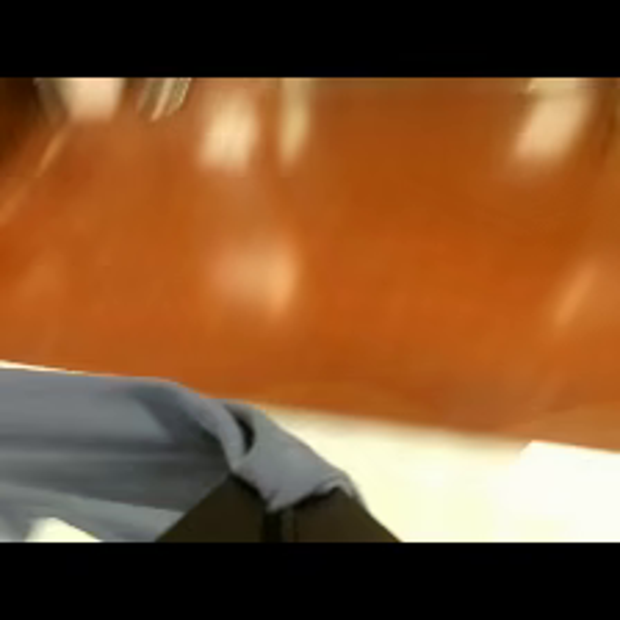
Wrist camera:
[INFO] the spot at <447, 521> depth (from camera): 66 cm
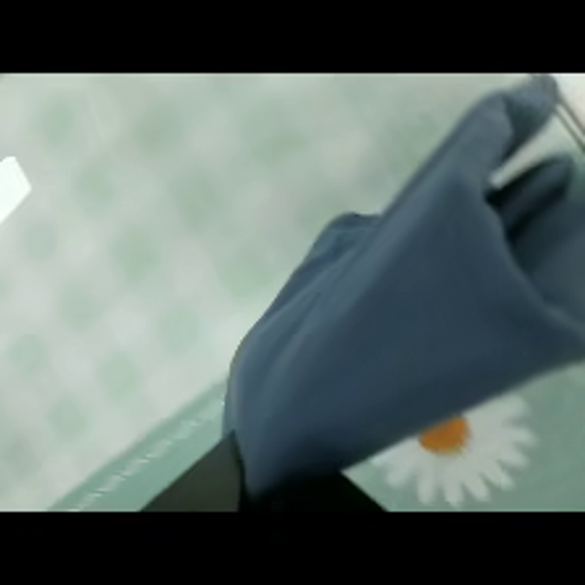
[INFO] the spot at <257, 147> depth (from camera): 49 cm
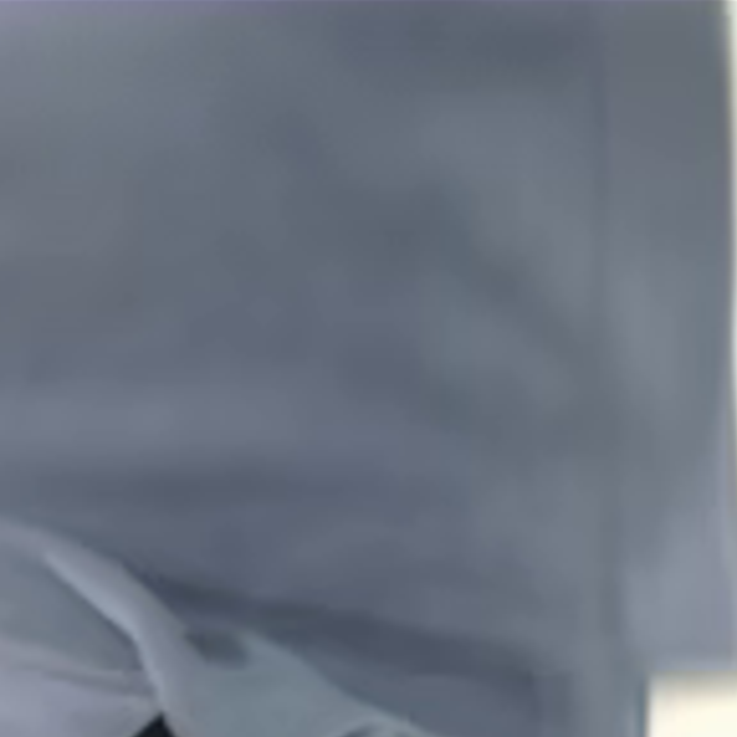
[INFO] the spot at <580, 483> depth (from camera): 23 cm
